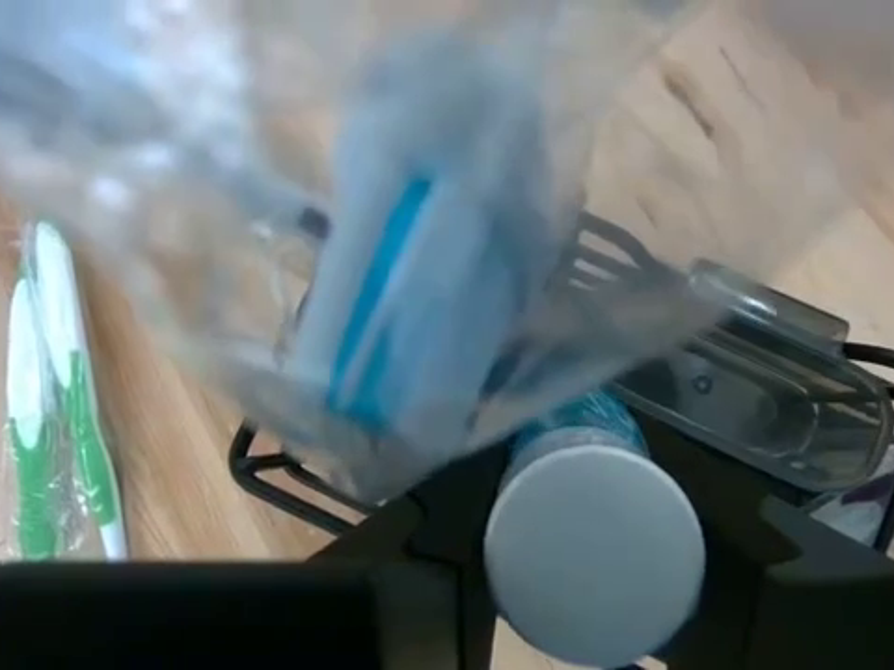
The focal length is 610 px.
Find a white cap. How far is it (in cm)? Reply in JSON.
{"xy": [593, 538], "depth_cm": 6.6}
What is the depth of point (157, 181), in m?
0.222
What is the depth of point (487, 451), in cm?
8.8
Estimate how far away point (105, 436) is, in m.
0.208
